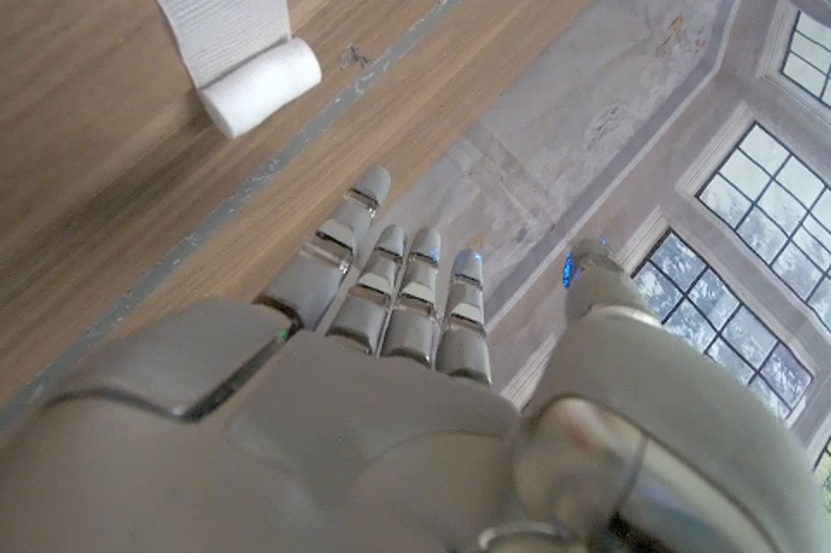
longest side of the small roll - 5.4 cm
